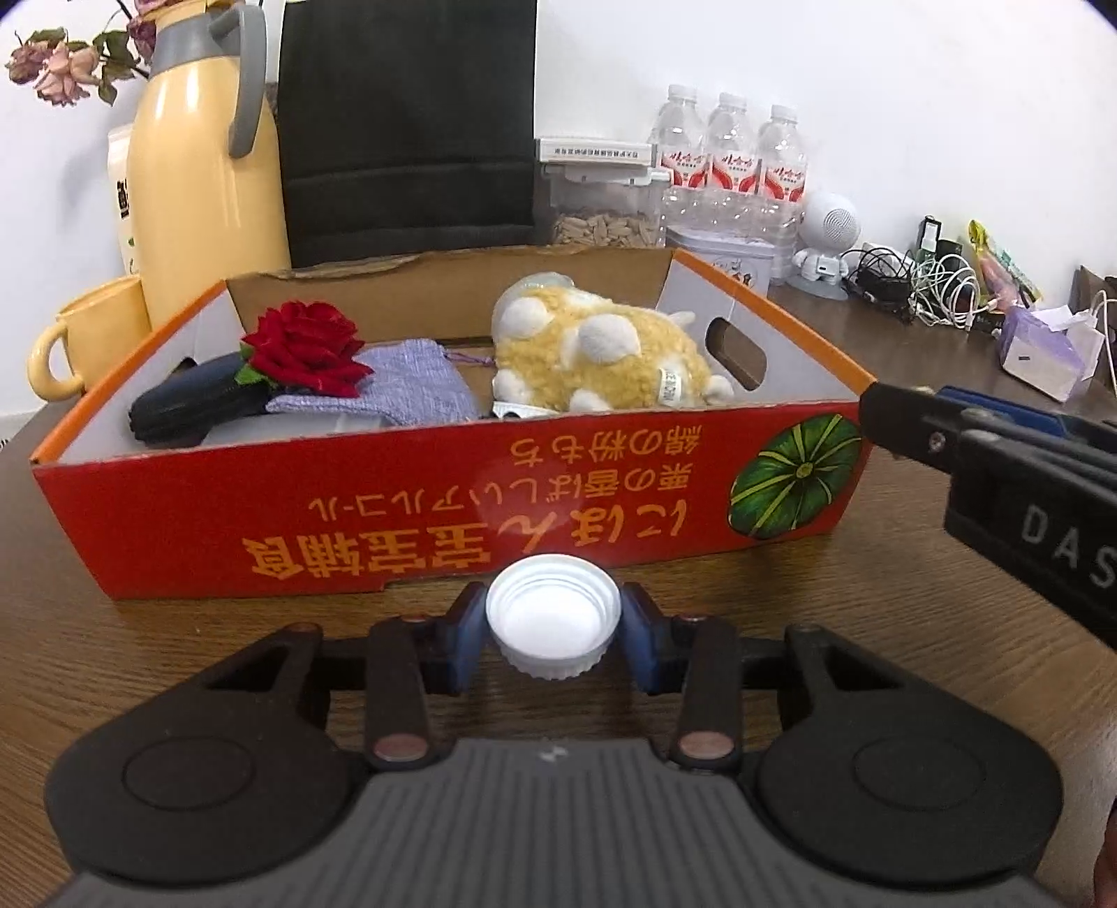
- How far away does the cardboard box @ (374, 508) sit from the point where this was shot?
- Roughly 6.0in from the viewpoint.
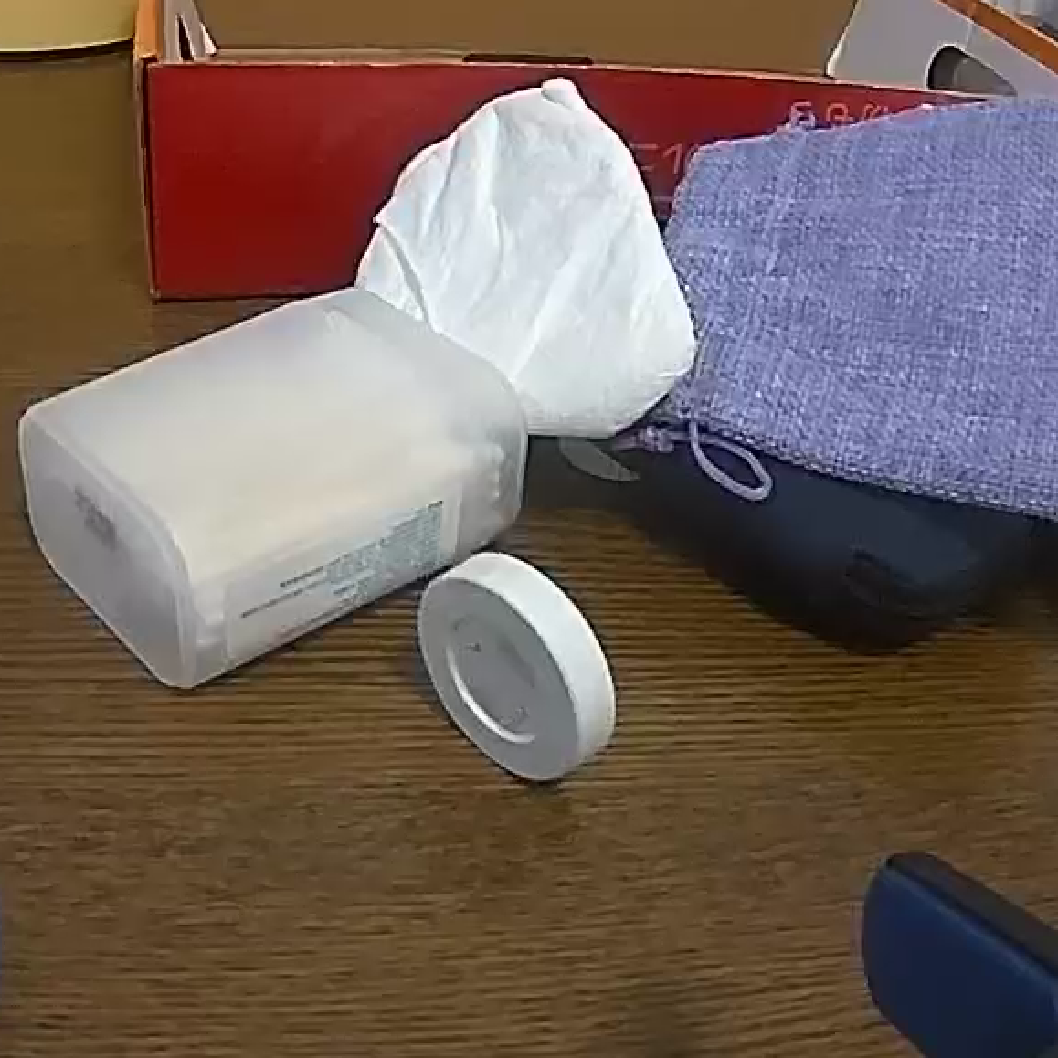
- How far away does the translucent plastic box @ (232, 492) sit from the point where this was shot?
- Roughly 9.8in from the viewpoint.
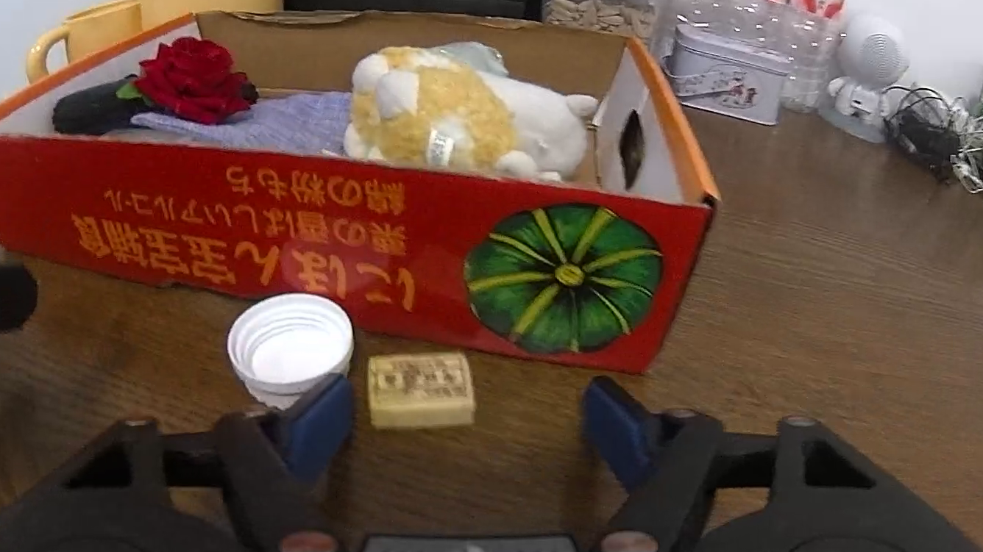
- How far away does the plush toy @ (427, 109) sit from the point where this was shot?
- Roughly 7.1in from the viewpoint.
